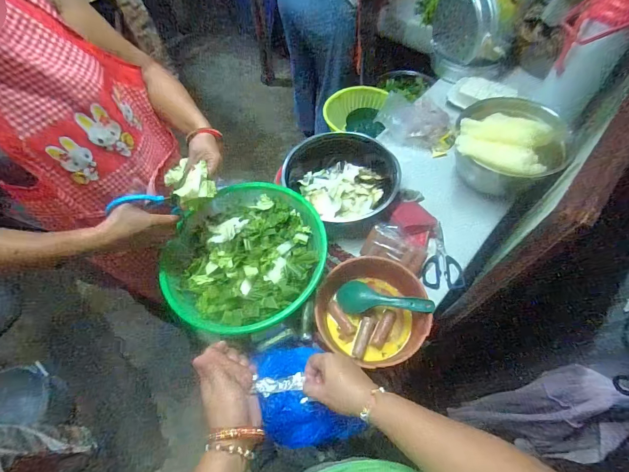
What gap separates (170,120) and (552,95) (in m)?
0.94

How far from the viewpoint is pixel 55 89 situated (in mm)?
508

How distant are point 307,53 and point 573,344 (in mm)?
1336

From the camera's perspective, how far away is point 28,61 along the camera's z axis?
0.48 m

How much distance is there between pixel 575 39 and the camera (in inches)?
30.07

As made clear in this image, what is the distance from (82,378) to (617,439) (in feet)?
5.16

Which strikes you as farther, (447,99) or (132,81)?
(447,99)

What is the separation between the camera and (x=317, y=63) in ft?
4.46

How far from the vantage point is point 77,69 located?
531mm

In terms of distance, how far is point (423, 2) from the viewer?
1.22 metres

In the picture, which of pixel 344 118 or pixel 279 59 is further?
pixel 279 59

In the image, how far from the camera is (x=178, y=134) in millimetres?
746

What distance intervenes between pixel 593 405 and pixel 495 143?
506 millimetres

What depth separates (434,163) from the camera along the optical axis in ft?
2.98

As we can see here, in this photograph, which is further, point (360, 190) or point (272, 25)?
point (272, 25)

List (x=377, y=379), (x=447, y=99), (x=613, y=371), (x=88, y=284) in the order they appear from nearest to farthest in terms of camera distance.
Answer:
(x=613, y=371) < (x=377, y=379) < (x=447, y=99) < (x=88, y=284)

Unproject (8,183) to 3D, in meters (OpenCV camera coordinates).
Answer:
(-0.466, -0.080, 0.498)

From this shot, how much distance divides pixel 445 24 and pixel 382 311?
0.90 m

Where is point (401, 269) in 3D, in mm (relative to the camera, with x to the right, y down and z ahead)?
(176, 67, 665)

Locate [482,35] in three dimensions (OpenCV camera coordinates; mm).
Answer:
(466, -556, 908)

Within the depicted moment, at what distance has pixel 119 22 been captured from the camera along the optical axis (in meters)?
1.73

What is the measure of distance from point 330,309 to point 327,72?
105.3 cm

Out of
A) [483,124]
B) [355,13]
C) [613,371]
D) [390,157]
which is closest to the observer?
[613,371]
